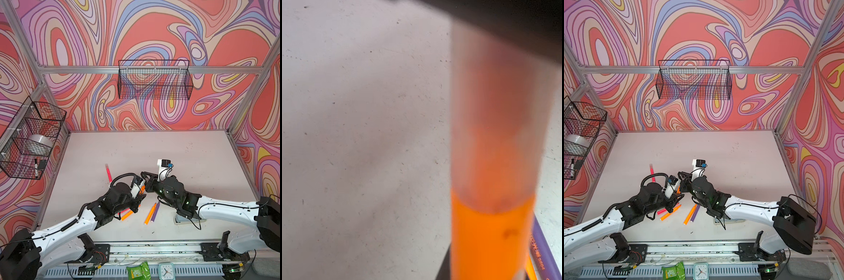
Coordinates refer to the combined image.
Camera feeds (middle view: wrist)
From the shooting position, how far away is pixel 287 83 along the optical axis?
0.279 metres

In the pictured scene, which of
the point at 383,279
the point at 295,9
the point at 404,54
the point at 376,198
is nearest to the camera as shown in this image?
the point at 383,279

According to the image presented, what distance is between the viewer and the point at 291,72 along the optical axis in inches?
11.20

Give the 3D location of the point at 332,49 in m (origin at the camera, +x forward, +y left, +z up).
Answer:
(0.296, 0.095, 0.096)

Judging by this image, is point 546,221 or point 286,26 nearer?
point 546,221

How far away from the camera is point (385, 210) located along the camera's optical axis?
22.6 centimetres

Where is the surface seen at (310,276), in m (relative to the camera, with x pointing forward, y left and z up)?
(0.212, 0.076, -0.092)

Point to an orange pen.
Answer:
[487,253]

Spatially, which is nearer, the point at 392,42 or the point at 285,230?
the point at 285,230

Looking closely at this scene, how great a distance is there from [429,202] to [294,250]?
4.09 inches

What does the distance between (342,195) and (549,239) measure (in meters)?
0.184

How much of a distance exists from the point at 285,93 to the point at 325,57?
53 millimetres

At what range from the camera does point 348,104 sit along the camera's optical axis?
26.8 cm

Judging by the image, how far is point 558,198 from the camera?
218 mm

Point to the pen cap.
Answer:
(496, 129)

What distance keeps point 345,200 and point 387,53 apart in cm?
15.6

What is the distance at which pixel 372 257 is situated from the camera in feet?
0.700

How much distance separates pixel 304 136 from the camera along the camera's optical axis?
25.6 cm

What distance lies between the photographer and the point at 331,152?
24.9 cm
